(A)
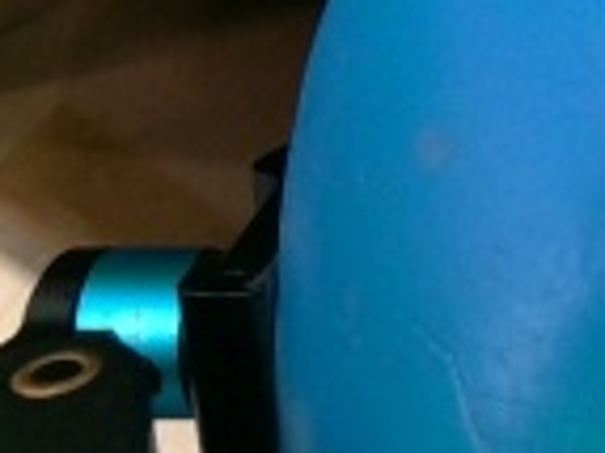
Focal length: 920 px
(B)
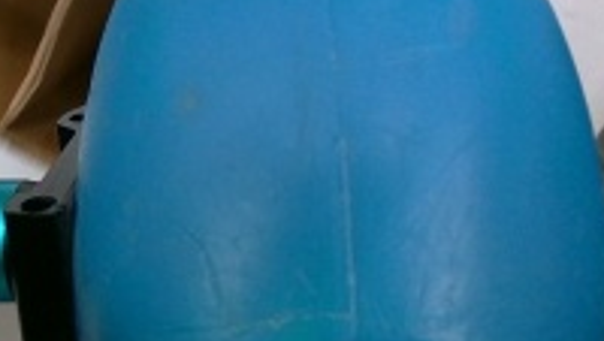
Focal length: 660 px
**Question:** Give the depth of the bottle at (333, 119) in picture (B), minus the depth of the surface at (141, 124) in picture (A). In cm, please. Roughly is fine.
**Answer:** -7cm

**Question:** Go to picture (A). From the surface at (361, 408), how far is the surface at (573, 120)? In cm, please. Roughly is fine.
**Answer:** 3cm

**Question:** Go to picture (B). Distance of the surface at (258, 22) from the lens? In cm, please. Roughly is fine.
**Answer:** 7cm

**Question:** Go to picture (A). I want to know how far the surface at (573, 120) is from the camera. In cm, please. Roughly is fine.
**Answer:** 7cm

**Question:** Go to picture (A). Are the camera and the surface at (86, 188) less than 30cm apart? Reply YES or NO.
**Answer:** YES

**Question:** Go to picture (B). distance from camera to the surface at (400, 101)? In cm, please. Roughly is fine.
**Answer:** 7cm

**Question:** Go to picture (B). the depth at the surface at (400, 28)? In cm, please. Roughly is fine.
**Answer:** 7cm

